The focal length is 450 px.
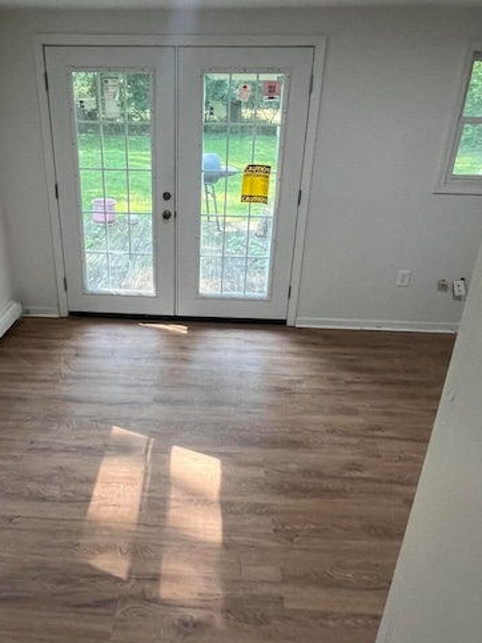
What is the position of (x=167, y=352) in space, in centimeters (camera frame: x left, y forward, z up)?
(53, 313, -19)

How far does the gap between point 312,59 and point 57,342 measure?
8.30ft

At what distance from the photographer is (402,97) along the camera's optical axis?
9.56 feet

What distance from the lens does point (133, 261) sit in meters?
3.32

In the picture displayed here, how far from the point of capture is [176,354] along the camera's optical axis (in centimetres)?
310

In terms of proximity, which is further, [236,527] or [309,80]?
[309,80]

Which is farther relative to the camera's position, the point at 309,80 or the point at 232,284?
the point at 232,284

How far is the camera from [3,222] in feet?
10.1

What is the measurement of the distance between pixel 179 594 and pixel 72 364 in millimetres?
1636

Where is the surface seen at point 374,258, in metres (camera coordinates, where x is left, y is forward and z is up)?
(-0.94, 3.41, 0.48)

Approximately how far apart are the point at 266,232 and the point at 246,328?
75 centimetres

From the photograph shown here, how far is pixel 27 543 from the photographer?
5.95 ft

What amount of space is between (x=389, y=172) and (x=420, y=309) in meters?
1.08

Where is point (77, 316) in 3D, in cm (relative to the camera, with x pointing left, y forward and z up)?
(131, 347, 6)

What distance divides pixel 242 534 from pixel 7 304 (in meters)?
2.40

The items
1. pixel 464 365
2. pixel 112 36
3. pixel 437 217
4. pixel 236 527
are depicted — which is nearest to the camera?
pixel 464 365

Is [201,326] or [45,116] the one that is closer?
[45,116]

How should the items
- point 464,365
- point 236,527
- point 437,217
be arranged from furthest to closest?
point 437,217, point 236,527, point 464,365

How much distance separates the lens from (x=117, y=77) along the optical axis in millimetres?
2741

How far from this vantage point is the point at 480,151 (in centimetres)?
314

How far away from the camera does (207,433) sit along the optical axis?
2.47 meters

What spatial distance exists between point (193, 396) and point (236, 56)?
212 centimetres

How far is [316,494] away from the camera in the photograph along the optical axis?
2.20m
